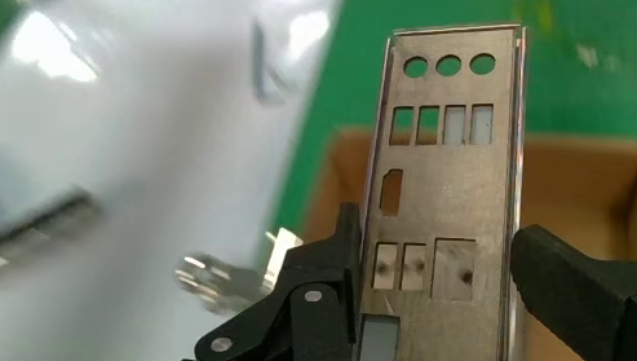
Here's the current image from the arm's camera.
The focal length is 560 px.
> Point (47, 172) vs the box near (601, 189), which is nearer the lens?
the box near (601, 189)
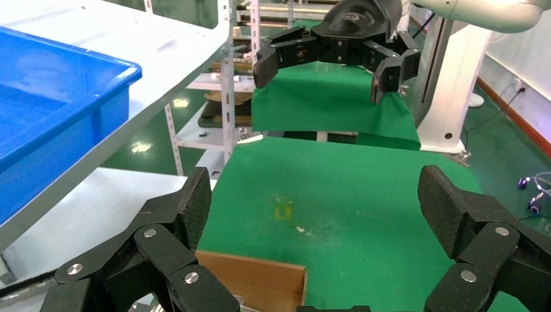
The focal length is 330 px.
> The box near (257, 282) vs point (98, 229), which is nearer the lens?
the box near (257, 282)
